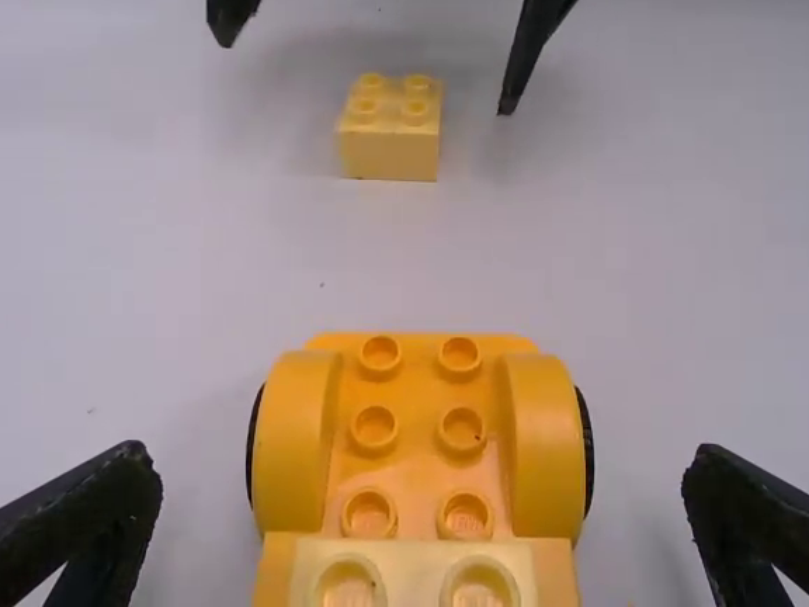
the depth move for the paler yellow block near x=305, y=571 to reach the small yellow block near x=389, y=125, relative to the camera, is farther
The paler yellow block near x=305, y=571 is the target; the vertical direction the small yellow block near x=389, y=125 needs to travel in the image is down.
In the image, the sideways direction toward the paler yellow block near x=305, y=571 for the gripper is left.
